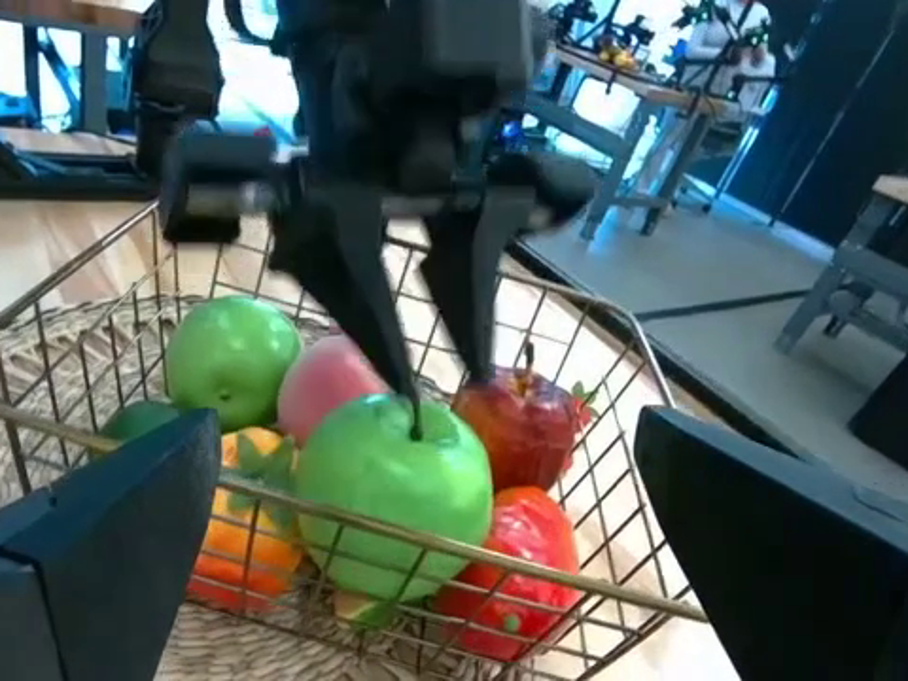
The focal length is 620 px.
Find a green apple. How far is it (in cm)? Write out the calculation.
Pixel: (235, 341)
Edges: (172, 338), (280, 379)
Size in the image = sqrt((280 - 172)**2 + (379 - 338)**2) = 116 px
Actual size ~ 6.2 cm
Distance = focal length * actual size / size in the image = 620 * 6.2 / 116 = 33.1 cm
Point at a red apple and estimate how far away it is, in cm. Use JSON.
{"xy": [526, 417], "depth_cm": 33.4}
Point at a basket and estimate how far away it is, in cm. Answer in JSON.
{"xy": [72, 377], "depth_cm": 39.6}
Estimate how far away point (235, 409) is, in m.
0.326
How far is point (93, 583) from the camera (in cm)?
6.8
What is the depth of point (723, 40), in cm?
354.9
